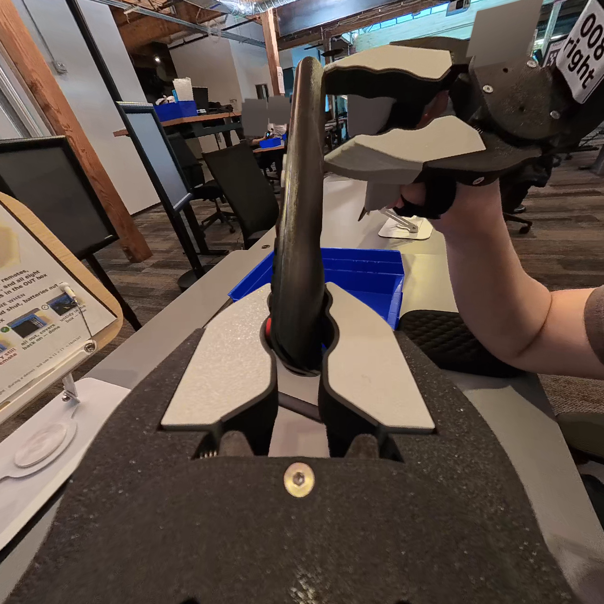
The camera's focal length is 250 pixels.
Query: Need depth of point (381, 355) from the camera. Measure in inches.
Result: 3.3 in
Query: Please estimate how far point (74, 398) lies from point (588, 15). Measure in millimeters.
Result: 689 mm
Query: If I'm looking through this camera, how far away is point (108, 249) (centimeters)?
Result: 334.9 cm
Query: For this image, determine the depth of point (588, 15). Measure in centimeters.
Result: 13.2 cm
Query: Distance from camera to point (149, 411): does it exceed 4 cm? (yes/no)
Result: yes
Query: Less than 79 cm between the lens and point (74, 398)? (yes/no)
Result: yes
